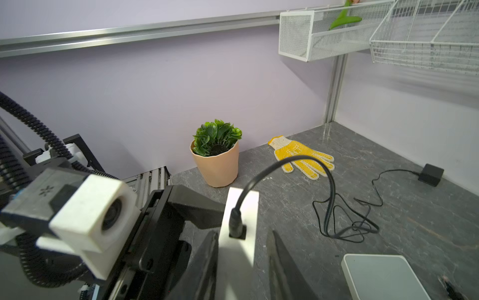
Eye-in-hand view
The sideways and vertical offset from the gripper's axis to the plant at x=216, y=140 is 0.064 m to the left and 0.109 m down.
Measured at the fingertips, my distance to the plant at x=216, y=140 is 0.375 m.
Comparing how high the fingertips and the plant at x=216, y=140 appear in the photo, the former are lower.
